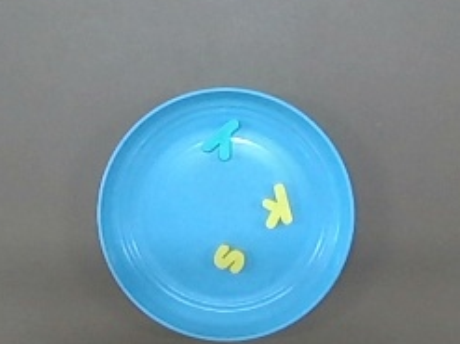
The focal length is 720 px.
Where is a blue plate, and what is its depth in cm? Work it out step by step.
Location: (224, 192)
Endpoints: (97, 213), (352, 213)
Span in pixels = 352 − 97 = 255 px
Real span ≈ 19.6 cm
Distance from the camera = focal length × real span / span in pixels = 720 × 19.6 / 255 = 55.3 cm
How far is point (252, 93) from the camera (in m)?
0.55
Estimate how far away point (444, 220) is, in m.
0.58
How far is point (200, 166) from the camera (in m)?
0.57
